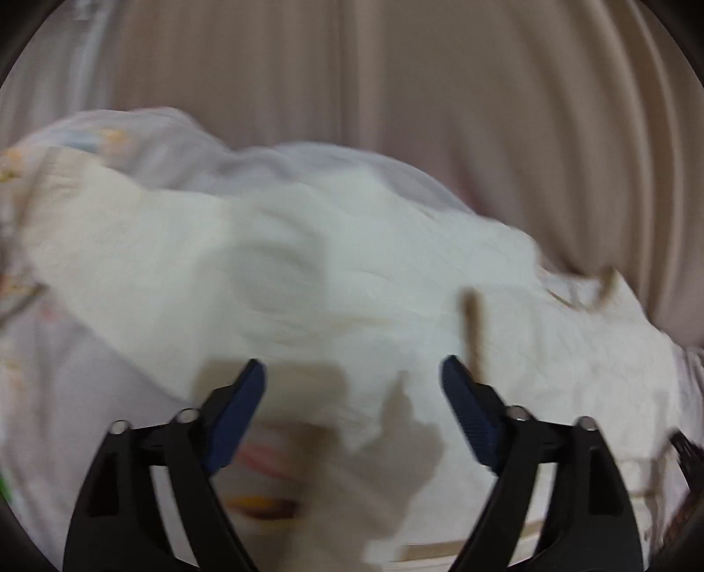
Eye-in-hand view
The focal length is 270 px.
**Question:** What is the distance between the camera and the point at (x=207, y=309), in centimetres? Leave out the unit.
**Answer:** 19.7

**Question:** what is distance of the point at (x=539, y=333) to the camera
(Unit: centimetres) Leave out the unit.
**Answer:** 20.0

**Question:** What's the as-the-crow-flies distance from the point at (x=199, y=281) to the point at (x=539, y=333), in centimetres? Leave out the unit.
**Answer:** 30.5

